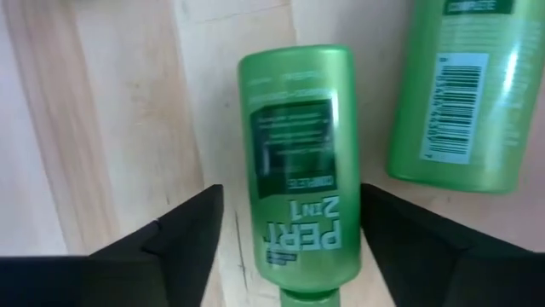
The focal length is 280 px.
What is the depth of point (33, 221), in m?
0.12
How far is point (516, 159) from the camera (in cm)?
7.5
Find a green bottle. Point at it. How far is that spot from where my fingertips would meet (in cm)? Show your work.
Where the fingertips would meet: at (297, 200), depth: about 10.9 cm
Green bottle: at (295, 79), depth: about 7.7 cm
Forward = object depth - fingertip depth = 7.7 - 10.9 = -3.2 cm
Right of the fingertips: about -0.4 cm
Down from the fingertips: about -3.9 cm
Straight-line distance = sqrt(forward^2 + right^2 + down^2) = sqrt((-3.2)^2 + (-0.4)^2 + (-3.9)^2) = 5.1 cm
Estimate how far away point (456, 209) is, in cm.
10.0
